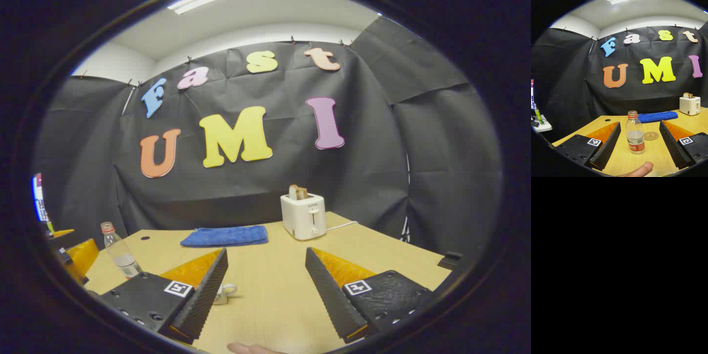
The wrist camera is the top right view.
how far apart the white toaster at (690, 105) and the round coaster at (651, 136) -> 0.394 meters
how far apart the point at (584, 92) and the folded blue towel at (657, 116) -> 0.835 meters
how far apart the point at (651, 142) and the point at (638, 71) -> 0.696 meters
how far apart the point at (702, 85) and the point at (660, 77) -> 0.491 meters
how far apart the point at (678, 99) and the point at (647, 53) -> 0.642 meters
Please verify whether the lens is less than 0.21 meters from the folded blue towel at (657, 116). Return a boolean. -> false
